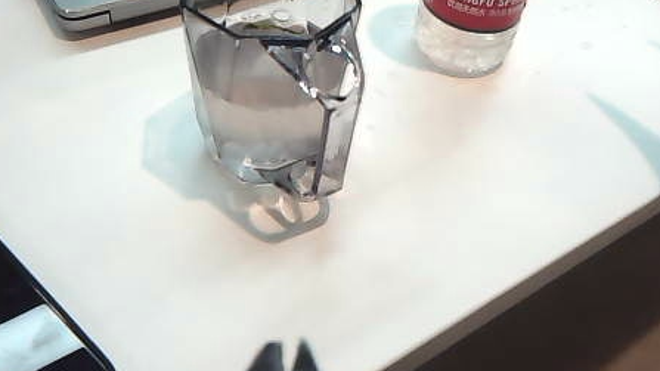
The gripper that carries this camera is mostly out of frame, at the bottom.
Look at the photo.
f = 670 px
Input: How far sideways must you move the gripper to be aligned with the mug located at (273, 77)? Measure in centimetres.
Output: Left: 2.5 centimeters.
